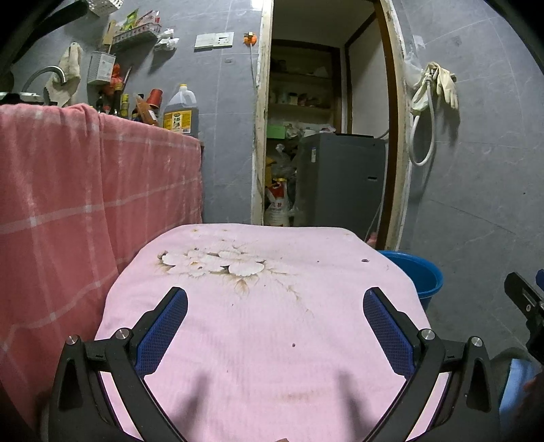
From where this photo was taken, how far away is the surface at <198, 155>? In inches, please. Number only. 27.2
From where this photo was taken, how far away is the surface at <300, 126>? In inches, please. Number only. 77.3
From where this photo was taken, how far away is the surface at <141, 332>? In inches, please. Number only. 2.6
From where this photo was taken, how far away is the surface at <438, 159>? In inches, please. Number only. 28.4
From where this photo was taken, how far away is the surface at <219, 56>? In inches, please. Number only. 25.4
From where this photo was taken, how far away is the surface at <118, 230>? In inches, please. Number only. 11.1
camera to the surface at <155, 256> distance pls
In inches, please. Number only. 12.2
